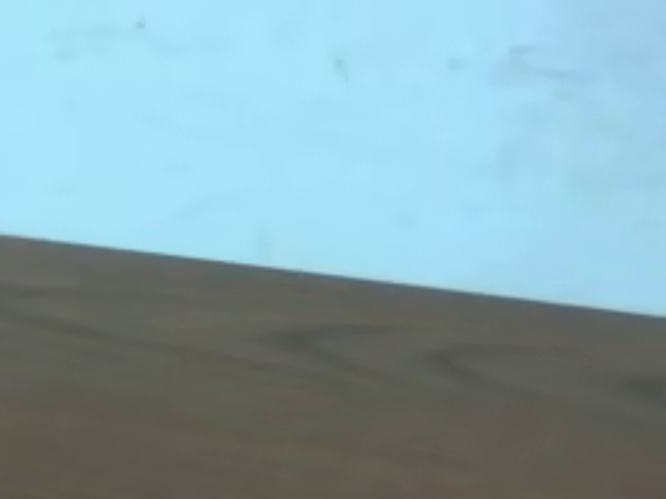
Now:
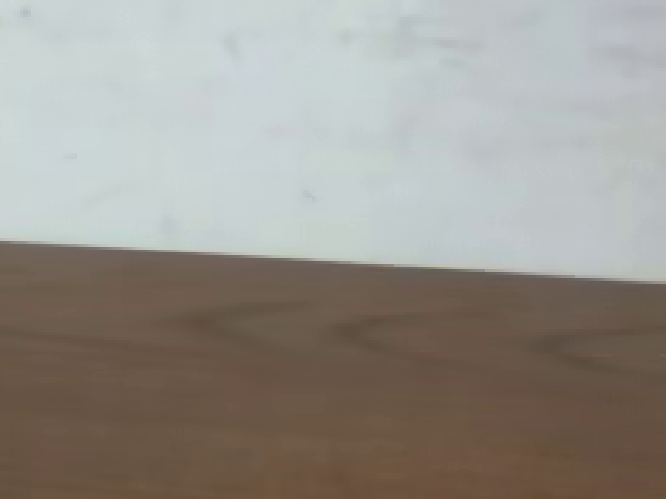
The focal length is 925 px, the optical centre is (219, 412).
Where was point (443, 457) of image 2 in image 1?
[534, 493]
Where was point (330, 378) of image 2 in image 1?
[420, 404]
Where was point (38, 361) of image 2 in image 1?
[130, 367]
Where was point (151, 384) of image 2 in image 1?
[241, 398]
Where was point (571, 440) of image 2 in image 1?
out of view
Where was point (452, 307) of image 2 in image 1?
[546, 341]
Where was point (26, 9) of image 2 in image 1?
[141, 22]
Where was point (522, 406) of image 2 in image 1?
[617, 447]
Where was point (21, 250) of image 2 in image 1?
[117, 257]
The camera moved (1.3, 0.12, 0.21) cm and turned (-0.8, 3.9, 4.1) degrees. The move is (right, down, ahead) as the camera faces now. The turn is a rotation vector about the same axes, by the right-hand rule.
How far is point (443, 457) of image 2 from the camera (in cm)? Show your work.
Same point in image 1: (534, 493)
Lens distortion: small
Without the rotation = (534, 493) rotated by (0.8, -3.9, -4.1) degrees = (469, 458)
Disparity in x = 469 - 443 = 26 px
Pixels from centre = 469 - 219 = 250 px
Depth = (focal length * move right - pixels from centre * move ahead) / disparity = (925 * 1.3 - 250 * 0.21) / 26 = (1202.5 - 52.5) / 26 = 1150 / 26 = 44.2 cm
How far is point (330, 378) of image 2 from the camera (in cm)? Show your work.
Same point in image 1: (420, 404)
Lens distortion: small
Without the rotation = (420, 404) rotated by (0.8, -3.9, -4.1) degrees = (354, 379)
Disparity in x = 354 - 330 = 24 px
Pixels from centre = 354 - 219 = 135 px
Depth = (focal length * move right - pixels from centre * move ahead) / disparity = (925 * 1.3 - 135 * 0.21) / 24 = (1202.5 - 28.35) / 24 = 1174.15 / 24 = 48.9 cm
